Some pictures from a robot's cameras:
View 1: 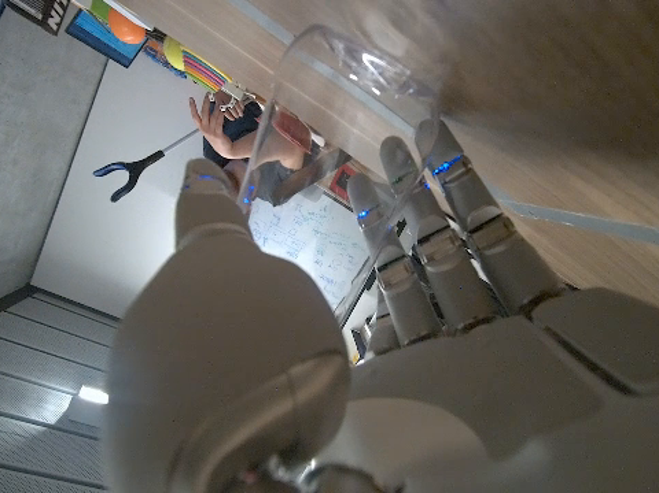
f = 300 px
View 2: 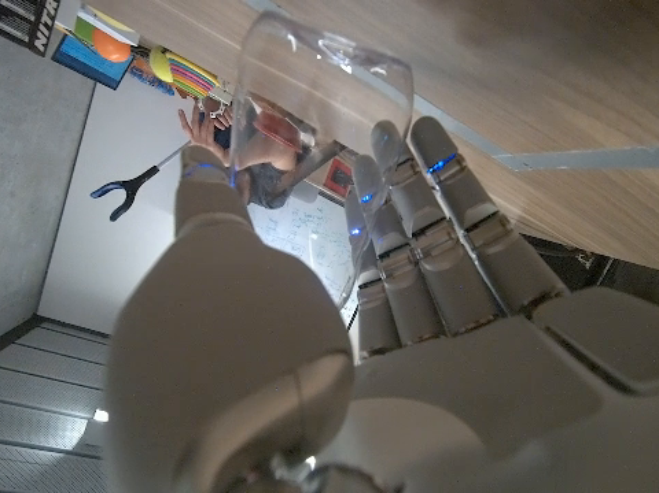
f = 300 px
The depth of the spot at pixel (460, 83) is 0.14 meters.
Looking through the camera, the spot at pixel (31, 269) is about 1.88 meters away.
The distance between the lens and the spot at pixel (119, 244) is 2.06 meters.
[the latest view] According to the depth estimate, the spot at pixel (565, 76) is 0.11 meters from the camera.
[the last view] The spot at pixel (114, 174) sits 1.98 meters from the camera.
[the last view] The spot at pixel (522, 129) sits 0.16 meters from the camera.
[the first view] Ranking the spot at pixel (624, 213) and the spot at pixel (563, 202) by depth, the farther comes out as the spot at pixel (563, 202).
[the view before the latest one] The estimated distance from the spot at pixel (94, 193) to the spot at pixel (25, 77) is 0.68 meters.
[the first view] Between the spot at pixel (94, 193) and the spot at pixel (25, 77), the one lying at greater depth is the spot at pixel (94, 193).
